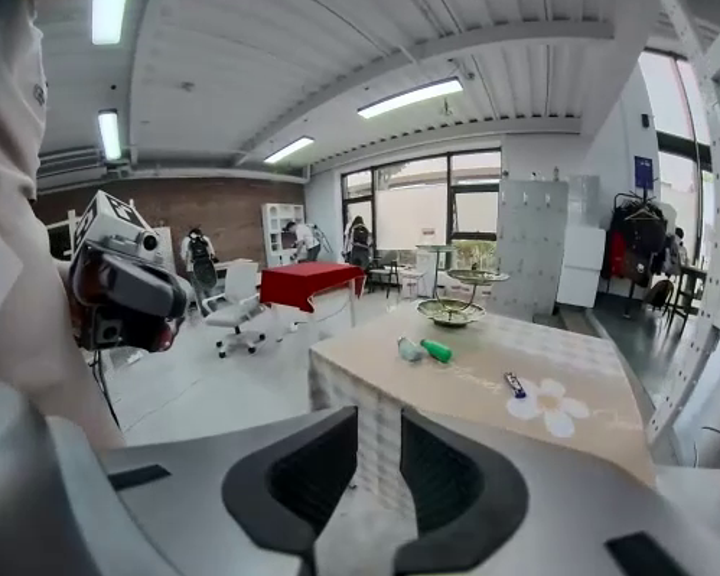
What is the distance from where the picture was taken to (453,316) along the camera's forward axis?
0.731 metres

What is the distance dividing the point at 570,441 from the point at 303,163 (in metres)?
5.973

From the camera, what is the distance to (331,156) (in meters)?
4.638

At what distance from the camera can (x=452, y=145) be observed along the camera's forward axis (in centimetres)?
313.8

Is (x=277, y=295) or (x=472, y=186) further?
(x=472, y=186)

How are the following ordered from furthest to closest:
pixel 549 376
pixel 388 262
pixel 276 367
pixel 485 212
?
pixel 388 262 → pixel 485 212 → pixel 276 367 → pixel 549 376

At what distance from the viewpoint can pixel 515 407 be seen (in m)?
0.314

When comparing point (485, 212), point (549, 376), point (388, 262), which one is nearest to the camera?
point (549, 376)

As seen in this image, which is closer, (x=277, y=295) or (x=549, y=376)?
(x=549, y=376)

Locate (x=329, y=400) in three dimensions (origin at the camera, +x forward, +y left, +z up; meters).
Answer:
(0.605, 0.096, -0.334)

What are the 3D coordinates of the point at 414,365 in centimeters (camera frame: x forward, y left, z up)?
(49.4, -13.0, -18.8)

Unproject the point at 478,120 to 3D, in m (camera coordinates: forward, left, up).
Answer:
(2.669, -1.743, 2.636)

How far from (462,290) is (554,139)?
9.020 ft

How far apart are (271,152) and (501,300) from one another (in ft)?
16.139

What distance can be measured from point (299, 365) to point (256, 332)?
92.7 cm

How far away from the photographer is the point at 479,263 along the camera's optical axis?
3495mm

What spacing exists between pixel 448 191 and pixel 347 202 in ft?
7.944

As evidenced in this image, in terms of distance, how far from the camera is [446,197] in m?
3.649

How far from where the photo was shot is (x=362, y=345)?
61.4 centimetres

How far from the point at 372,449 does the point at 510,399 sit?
0.379 m

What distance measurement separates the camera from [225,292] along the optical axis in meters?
2.312

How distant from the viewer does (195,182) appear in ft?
11.813

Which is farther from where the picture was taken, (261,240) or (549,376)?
(261,240)
